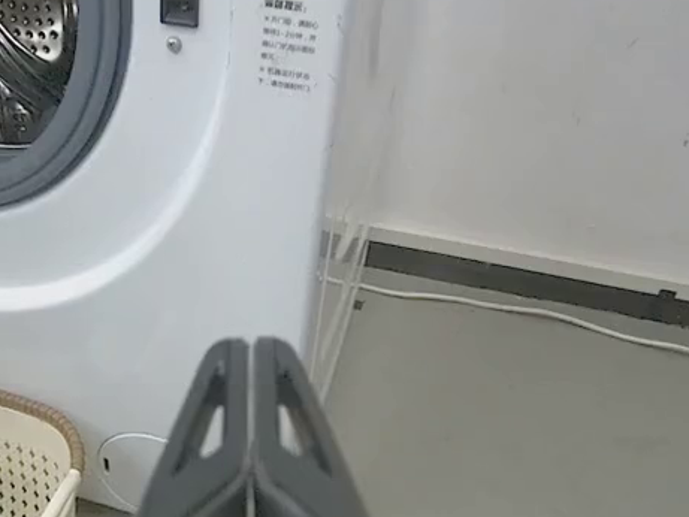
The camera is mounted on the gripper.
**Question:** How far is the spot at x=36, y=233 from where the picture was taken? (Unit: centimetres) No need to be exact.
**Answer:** around 51 cm

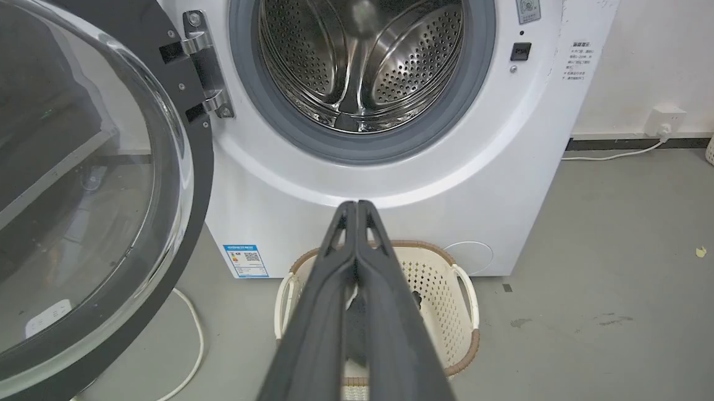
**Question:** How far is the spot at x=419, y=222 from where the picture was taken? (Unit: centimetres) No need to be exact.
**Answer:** around 54 cm

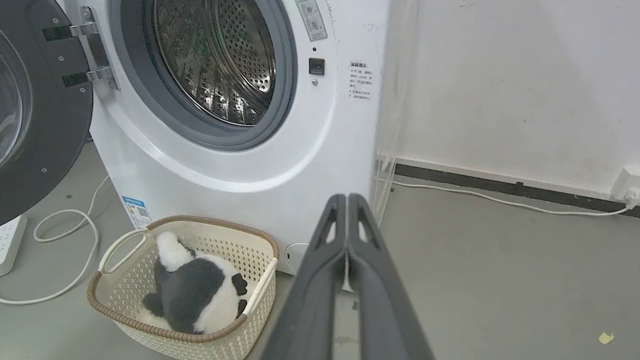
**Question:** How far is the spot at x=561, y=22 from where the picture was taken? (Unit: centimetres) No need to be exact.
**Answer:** around 68 cm

